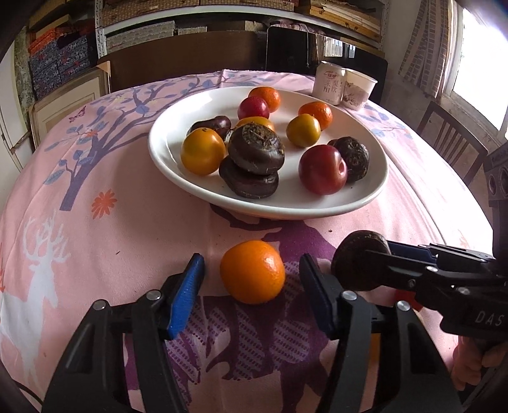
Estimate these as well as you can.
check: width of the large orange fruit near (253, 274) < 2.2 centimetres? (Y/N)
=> N
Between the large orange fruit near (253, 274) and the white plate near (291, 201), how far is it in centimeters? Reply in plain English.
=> About 7.7 centimetres, straight-line.
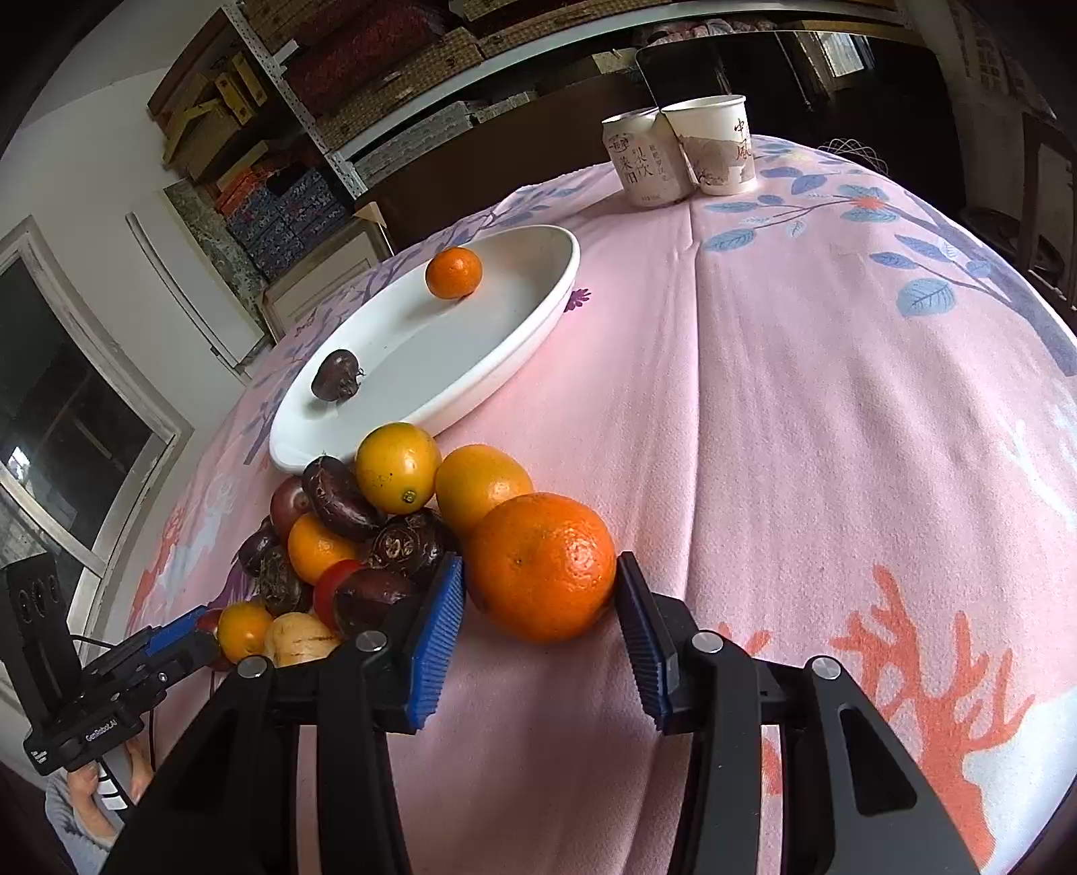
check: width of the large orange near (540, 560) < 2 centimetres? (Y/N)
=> N
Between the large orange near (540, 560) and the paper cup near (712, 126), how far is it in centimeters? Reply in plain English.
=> About 32.9 centimetres, straight-line.
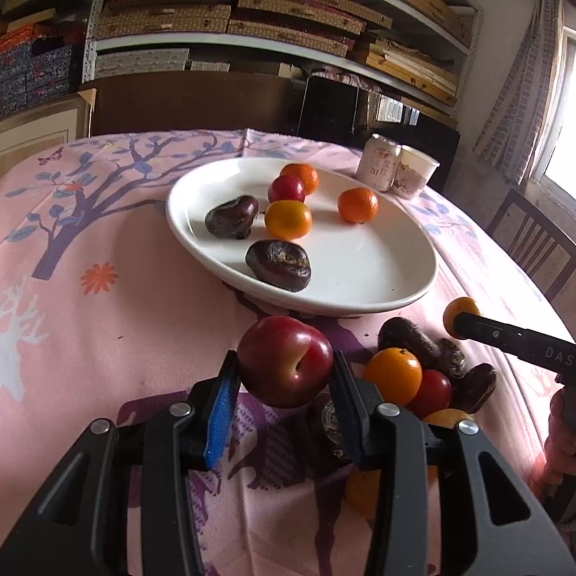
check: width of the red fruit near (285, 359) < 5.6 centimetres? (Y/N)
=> Y
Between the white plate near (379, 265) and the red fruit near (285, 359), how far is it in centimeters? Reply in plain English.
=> About 18.1 centimetres, straight-line.
